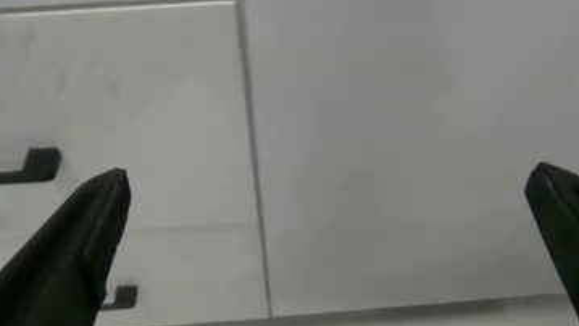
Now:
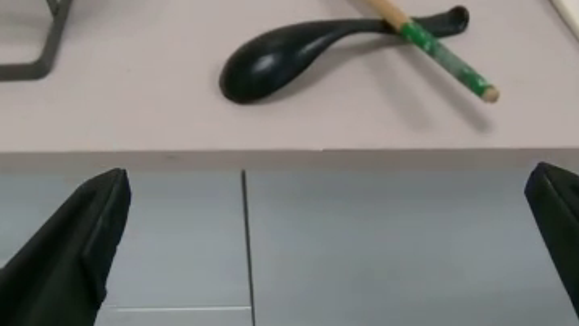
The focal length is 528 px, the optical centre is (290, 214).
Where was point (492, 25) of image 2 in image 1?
out of view
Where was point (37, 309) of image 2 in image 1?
on the gripper
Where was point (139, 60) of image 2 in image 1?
out of view
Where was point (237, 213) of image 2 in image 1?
out of view
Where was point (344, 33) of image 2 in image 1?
out of view
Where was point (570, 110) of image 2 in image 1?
out of view
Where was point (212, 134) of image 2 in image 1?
out of view
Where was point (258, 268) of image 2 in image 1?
out of view
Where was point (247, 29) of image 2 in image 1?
out of view
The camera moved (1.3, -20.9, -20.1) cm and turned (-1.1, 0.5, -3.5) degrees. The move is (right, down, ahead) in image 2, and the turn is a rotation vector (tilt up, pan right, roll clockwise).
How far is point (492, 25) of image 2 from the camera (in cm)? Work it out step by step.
In image 1: out of view, so can't triangulate
Depth ~ 34.1 cm
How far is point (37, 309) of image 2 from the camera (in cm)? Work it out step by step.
In image 1: it moves with the camera, so can't triangulate
Depth ~ 8.5 cm
